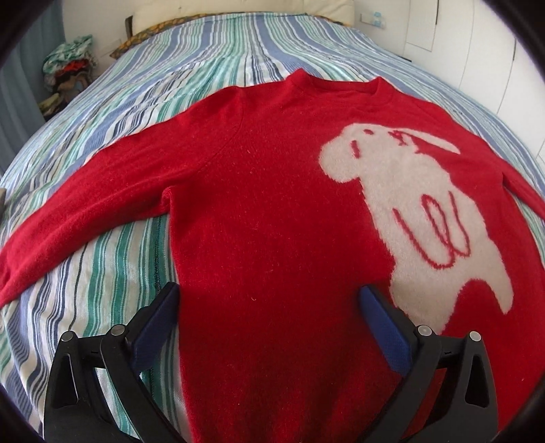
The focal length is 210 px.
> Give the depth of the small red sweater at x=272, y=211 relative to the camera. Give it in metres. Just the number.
0.117
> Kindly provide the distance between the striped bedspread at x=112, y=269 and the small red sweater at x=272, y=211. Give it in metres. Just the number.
0.104
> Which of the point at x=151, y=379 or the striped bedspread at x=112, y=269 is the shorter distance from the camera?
point at x=151, y=379
